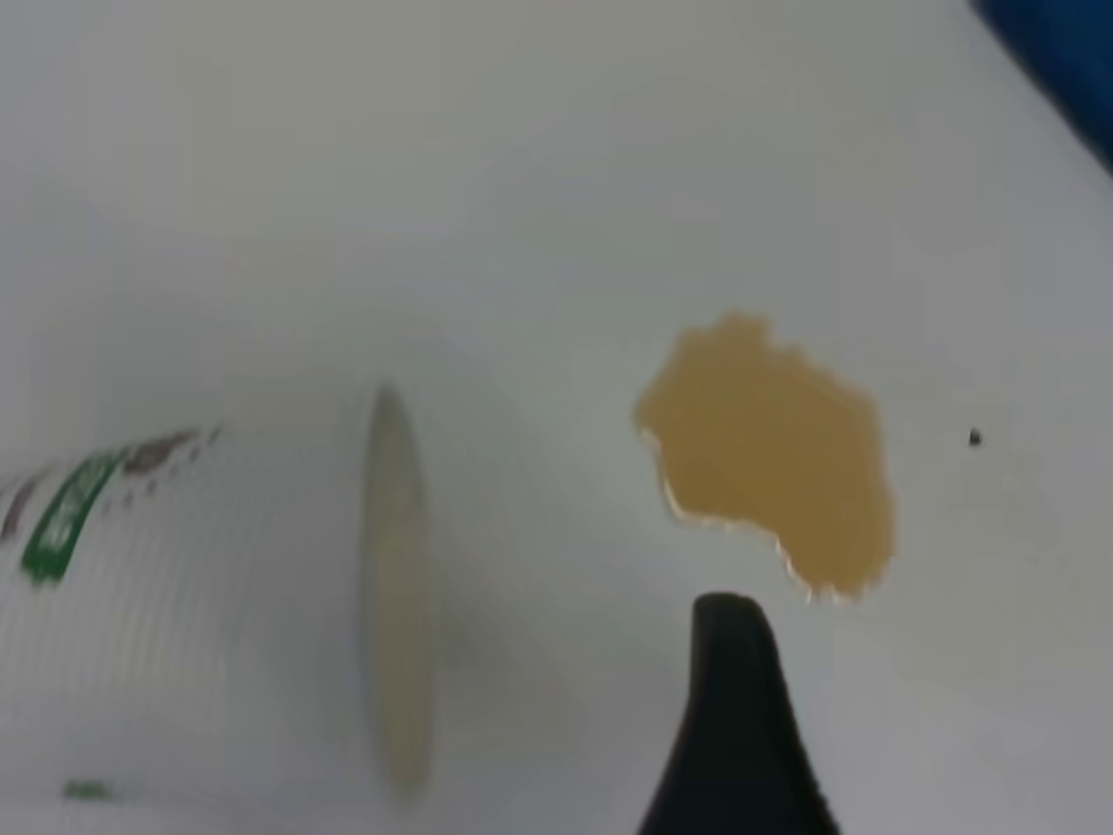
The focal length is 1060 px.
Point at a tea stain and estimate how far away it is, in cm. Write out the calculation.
Pixel: (818, 465)
Endpoints: (658, 376), (893, 532)
Apparent span = √((893 - 658)² + (532 - 376)²) = 282 px
Physical span ≈ 8.2 cm
Distance from the camera = focal length · physical span / apparent span = 1060 · 8.2 / 282 = 30.8 cm
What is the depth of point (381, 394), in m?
0.306
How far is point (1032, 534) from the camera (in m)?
0.316
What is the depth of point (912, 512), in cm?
31.3
